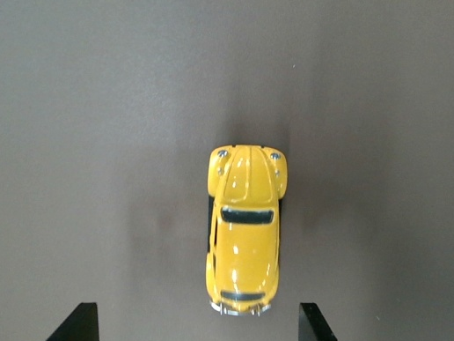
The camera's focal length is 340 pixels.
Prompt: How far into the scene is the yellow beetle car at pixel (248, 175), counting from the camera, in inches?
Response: 7.7 inches

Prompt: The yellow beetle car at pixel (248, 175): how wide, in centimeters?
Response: 4.2 centimeters

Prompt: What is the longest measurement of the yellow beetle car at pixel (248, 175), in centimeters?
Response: 10.2 centimeters

